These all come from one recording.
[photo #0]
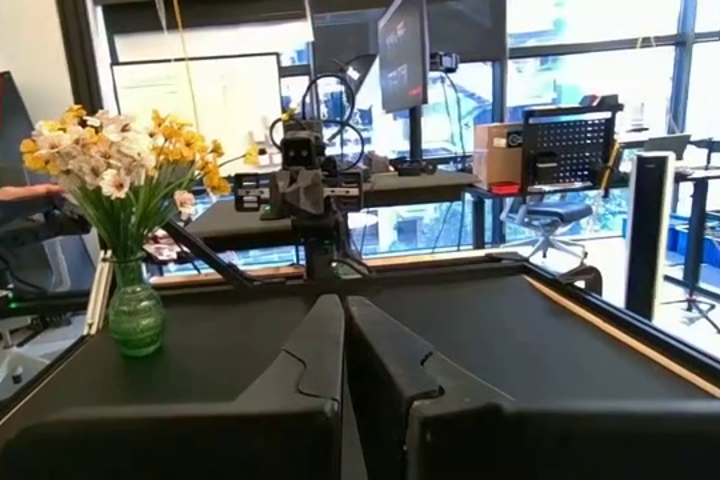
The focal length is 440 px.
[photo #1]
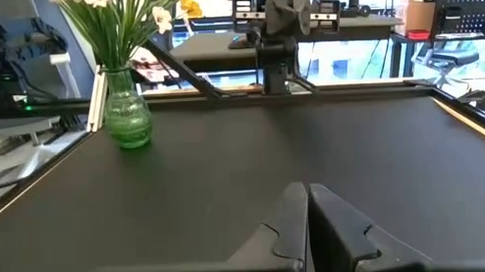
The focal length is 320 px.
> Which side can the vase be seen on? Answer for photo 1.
Left
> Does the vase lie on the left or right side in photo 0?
Left
